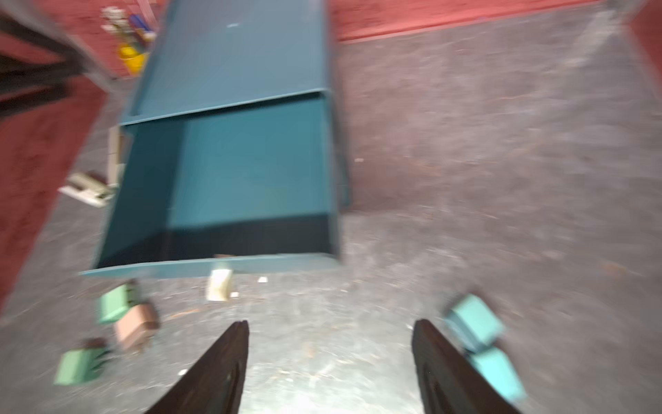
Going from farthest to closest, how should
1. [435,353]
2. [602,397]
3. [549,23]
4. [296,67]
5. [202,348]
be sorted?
[549,23] > [202,348] > [602,397] > [296,67] > [435,353]

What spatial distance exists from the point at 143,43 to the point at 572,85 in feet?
2.455

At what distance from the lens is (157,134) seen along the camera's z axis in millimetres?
230

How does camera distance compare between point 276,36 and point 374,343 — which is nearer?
point 276,36

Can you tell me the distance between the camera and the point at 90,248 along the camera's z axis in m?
0.439

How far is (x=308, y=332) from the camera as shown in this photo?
1.050ft

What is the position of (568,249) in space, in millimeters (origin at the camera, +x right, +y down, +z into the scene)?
(312, 56, 299)

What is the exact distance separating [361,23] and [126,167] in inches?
20.82

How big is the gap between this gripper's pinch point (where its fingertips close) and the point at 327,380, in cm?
25.7

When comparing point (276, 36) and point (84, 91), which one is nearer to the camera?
point (276, 36)

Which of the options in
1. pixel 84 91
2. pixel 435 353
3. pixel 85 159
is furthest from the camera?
pixel 84 91

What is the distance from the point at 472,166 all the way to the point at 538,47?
0.262m

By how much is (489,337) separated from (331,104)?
0.291 m

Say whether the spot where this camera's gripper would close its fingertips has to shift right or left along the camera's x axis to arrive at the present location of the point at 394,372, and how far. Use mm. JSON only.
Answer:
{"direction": "right", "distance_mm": 83}

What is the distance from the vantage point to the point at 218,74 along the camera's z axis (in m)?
0.203

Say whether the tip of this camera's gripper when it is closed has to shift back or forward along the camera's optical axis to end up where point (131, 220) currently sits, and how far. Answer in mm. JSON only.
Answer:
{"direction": "forward", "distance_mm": 105}

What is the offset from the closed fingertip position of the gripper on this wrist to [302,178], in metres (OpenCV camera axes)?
(-0.024, -0.073, 0.132)

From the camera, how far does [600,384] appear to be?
0.250m

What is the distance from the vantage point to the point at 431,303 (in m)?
0.305

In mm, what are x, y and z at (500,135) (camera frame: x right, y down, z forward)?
(278, -101, 370)

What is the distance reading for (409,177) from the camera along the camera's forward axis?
37.4cm

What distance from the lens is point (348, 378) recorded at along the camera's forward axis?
0.293 metres

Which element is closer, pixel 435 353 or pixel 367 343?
pixel 435 353

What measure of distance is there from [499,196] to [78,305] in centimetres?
70.8

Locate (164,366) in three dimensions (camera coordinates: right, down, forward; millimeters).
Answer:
(-237, 223, 339)

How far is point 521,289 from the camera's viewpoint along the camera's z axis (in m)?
0.293

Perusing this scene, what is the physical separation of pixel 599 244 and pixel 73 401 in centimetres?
75.9
